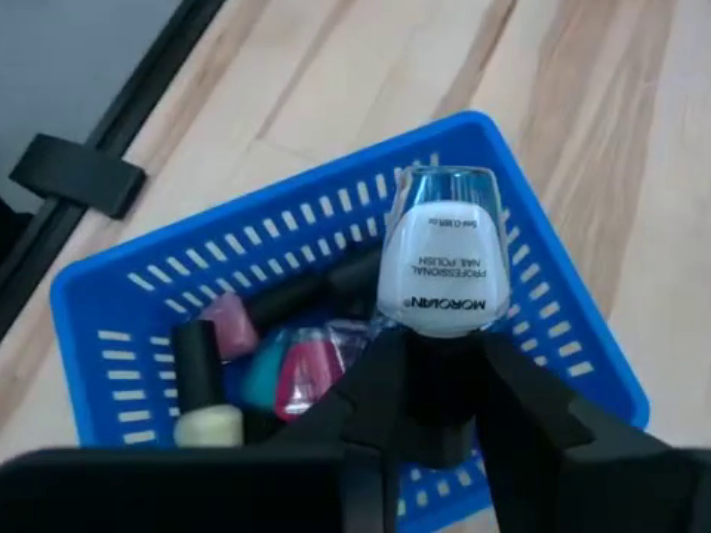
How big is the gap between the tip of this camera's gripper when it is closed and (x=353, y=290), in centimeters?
7.8

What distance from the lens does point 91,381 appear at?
152mm

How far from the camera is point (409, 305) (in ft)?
0.29

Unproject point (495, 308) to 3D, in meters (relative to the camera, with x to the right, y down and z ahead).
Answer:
(0.026, 0.008, 0.086)

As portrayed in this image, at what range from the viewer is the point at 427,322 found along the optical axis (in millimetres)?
86

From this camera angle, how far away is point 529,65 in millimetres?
235

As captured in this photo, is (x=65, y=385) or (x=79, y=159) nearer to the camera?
(x=65, y=385)

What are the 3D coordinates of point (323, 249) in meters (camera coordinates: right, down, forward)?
(-0.012, -0.007, 0.199)

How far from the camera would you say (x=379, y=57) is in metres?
0.24

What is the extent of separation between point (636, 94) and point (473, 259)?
0.20m

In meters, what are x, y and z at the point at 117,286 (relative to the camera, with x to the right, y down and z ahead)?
(-0.081, 0.007, 0.170)

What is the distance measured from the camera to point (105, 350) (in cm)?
16.2

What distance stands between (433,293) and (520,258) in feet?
0.29

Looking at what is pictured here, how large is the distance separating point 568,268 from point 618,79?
144 millimetres

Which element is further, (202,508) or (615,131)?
(615,131)

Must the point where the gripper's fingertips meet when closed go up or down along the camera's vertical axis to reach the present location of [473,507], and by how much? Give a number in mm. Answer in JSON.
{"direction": "down", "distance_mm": 48}

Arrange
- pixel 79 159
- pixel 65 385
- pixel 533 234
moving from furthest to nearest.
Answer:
pixel 79 159 > pixel 65 385 > pixel 533 234

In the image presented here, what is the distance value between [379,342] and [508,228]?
0.09 metres

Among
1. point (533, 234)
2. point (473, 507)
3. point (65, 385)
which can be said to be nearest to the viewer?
point (473, 507)

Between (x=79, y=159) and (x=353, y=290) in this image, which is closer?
(x=353, y=290)

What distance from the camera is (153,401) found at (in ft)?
0.56

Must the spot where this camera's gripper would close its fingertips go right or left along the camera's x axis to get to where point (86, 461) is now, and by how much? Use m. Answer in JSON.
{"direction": "left", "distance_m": 0.038}

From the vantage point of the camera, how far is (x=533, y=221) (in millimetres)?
149

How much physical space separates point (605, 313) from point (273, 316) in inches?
5.44

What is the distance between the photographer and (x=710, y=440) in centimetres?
17.6

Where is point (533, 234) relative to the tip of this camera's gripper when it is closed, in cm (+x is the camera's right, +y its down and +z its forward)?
(3.8, -2.9, 4.3)

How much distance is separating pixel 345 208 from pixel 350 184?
0.03 m
